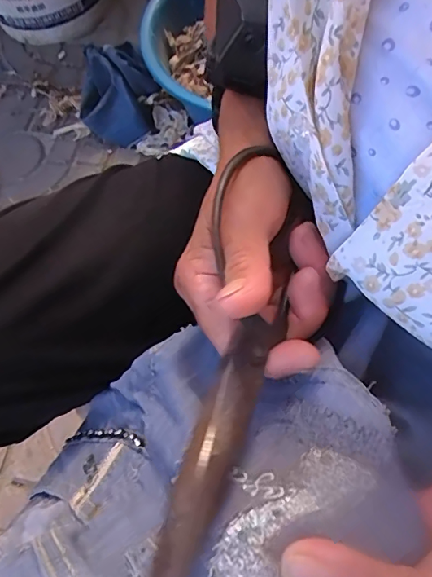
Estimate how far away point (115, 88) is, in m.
0.674
